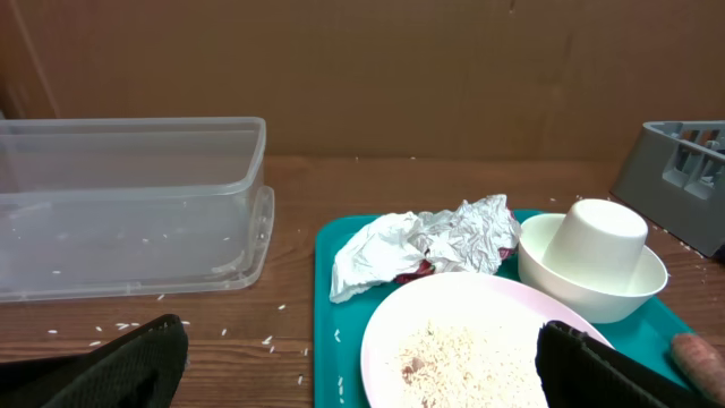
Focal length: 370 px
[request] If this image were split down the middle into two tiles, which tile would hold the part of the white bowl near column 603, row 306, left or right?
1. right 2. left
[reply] 1
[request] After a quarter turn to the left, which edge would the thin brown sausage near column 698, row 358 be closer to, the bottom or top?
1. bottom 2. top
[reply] 2
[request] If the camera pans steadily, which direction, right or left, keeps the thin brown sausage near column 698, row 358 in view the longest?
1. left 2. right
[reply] 2
